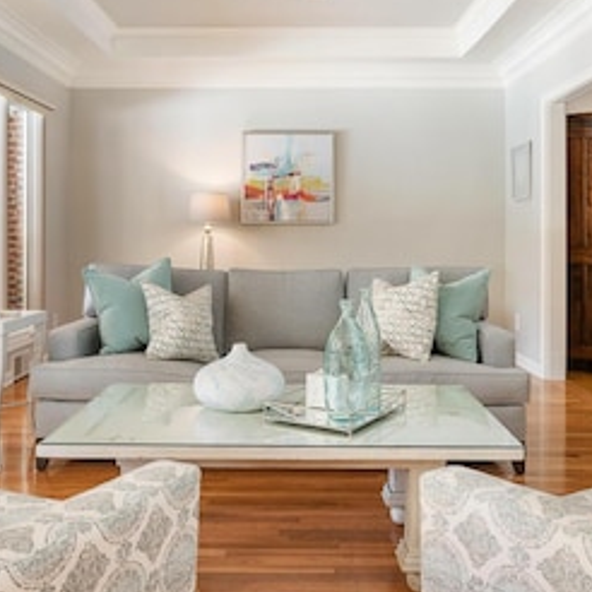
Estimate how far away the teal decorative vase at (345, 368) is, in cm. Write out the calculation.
Edge pixels: (342, 299), (342, 422)
True size ≈ 36.5 cm
Apparent size = 422 - 299 = 123 px
Focal length ≈ 770 px
Depth = focal length * true size / apparent size = 770 * 36.5 / 123 = 228.5 cm
